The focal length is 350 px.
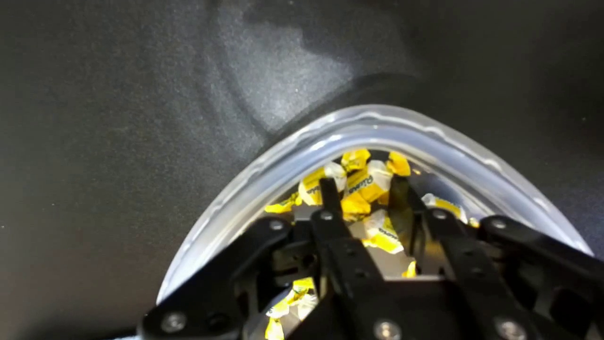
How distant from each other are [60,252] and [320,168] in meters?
0.181

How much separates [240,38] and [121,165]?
9.8cm

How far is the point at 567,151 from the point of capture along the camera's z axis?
0.547 ft

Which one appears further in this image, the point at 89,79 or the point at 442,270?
the point at 89,79

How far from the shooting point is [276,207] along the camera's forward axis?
6.54 inches

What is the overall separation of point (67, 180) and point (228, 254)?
0.151 m

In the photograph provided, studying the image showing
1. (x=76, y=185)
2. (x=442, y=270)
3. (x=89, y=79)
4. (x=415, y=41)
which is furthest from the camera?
(x=76, y=185)

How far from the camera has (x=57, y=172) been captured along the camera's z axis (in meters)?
0.200

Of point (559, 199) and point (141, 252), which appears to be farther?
point (141, 252)

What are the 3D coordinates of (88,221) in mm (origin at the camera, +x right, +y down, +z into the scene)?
(-131, 30, 210)

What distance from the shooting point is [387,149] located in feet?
0.513

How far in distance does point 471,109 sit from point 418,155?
0.039 meters

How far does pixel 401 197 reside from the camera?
151 mm

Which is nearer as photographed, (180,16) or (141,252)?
(180,16)

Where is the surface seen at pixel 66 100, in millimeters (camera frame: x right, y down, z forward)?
(-126, -38, 184)

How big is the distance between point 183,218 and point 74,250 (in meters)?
0.079

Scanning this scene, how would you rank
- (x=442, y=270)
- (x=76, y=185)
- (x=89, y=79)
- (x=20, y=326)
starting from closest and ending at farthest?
(x=442, y=270) < (x=89, y=79) < (x=76, y=185) < (x=20, y=326)

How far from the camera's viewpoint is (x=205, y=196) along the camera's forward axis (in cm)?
19.5

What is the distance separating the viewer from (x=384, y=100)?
16.7 centimetres

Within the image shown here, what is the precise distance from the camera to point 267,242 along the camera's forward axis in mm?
111

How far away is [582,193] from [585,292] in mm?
103

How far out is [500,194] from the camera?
0.488 feet

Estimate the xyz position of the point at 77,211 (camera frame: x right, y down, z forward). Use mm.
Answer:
(-136, 24, 208)
